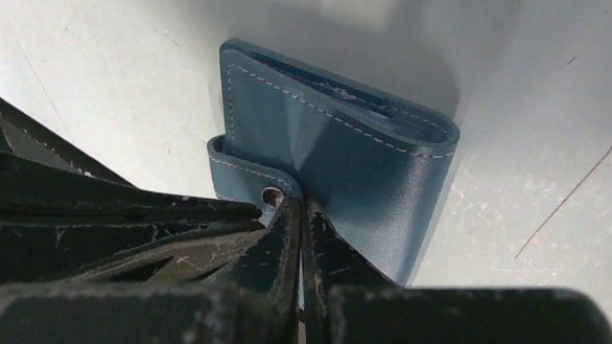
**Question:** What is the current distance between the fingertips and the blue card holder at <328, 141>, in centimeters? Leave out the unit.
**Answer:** 3.1

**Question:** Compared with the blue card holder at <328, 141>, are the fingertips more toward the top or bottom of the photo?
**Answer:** bottom

